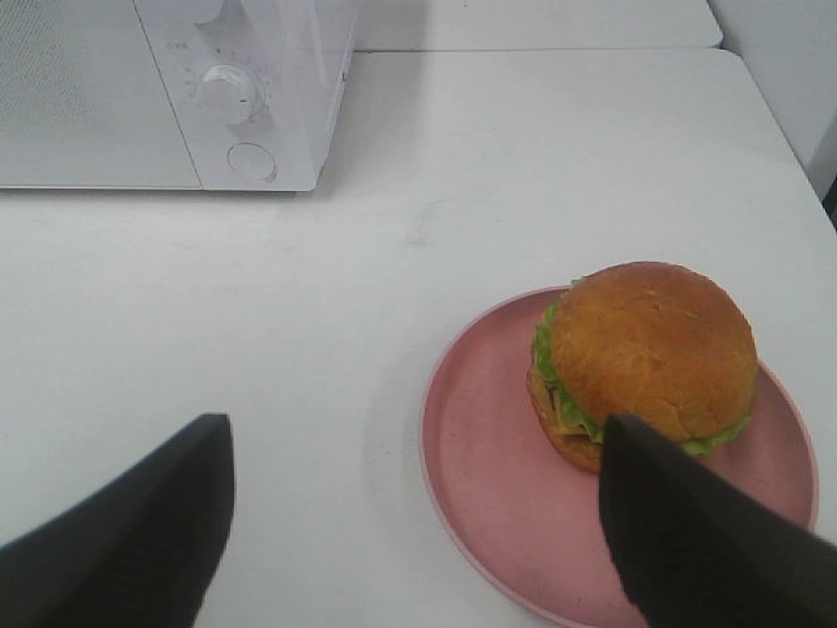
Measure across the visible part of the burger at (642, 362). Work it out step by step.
Real span ≈ 11.4 cm
Edges: (529, 379), (755, 347)
Span in the image = √((755 - 529)² + (379 - 347)²) = 228 px
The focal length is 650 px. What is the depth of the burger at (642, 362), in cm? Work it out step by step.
Depth = focal length × real span / span in the image = 650 × 11.4 / 228 = 32.5 cm
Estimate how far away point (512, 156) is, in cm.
57.3
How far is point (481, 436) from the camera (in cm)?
38.0
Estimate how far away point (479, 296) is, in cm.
46.5
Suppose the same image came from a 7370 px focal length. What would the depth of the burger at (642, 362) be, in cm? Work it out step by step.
Depth = focal length × real span / span in the image = 7370 × 11.4 / 228 = 368.5 cm
